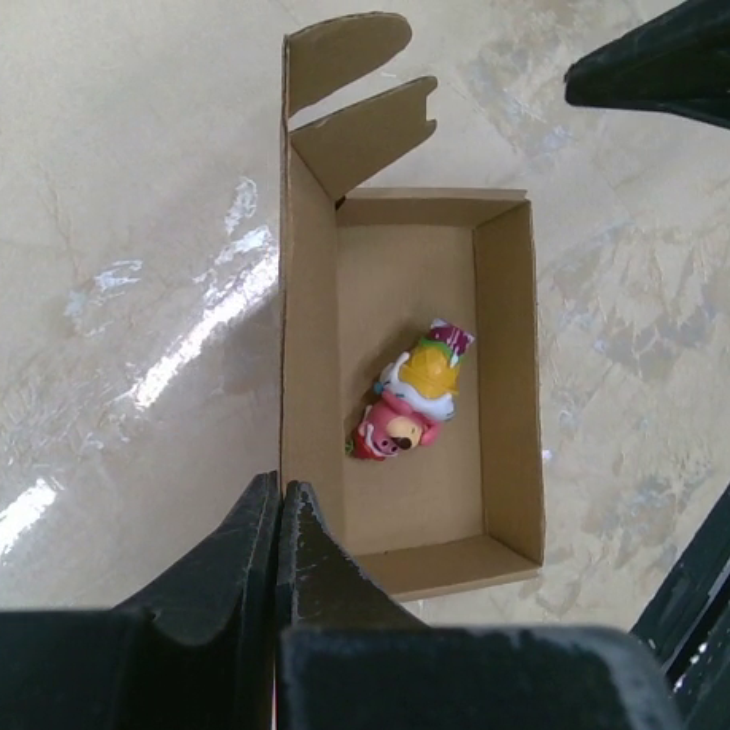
grip width for the small colourful toy - 4cm
distance the small colourful toy located at (419, 385) to the box located at (442, 517) - 8cm
